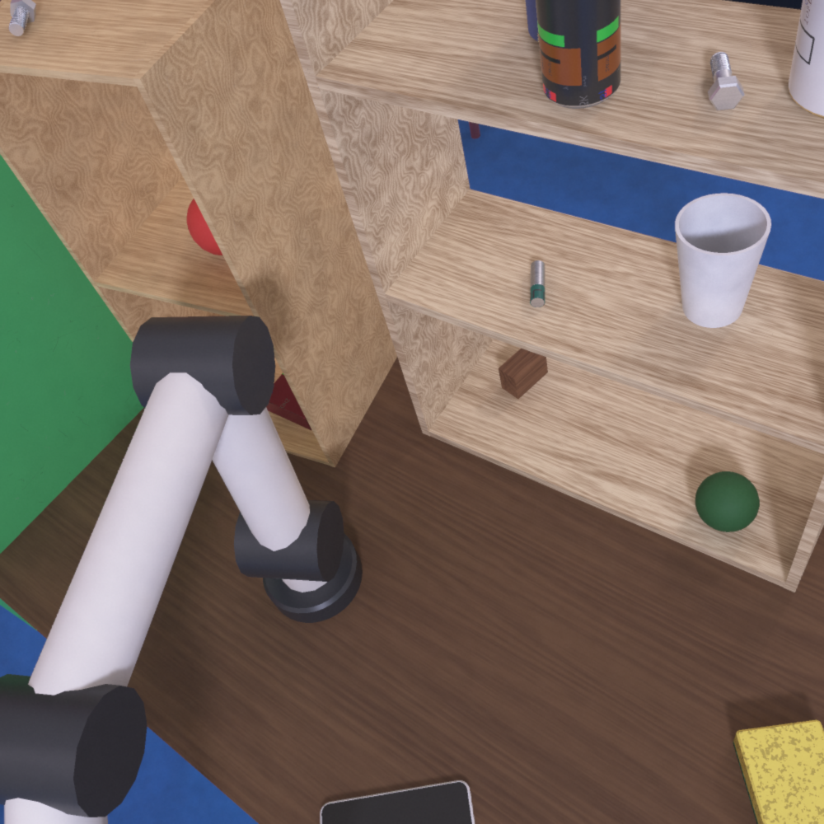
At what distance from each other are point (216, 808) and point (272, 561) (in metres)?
0.912

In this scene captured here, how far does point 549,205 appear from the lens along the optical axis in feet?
7.617

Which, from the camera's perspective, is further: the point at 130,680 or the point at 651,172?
the point at 651,172

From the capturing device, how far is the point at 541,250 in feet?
2.817

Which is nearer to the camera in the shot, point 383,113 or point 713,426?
point 383,113

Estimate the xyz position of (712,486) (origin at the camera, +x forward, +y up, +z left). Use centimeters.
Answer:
(87.5, -7.7, -31.0)

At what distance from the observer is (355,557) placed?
95.3cm

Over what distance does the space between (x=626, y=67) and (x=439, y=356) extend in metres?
0.469

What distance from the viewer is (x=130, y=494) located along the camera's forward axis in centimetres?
63.3

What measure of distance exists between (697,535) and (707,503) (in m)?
0.053

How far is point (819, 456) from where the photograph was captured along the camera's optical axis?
0.936 m

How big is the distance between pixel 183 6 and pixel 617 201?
1.762 metres

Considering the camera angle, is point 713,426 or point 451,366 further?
point 451,366

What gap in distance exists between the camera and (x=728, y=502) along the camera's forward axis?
0.861m

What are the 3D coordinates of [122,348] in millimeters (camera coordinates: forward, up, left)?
(1127, 84, 385)

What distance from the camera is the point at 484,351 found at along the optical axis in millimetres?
1117

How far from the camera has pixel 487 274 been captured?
0.853m
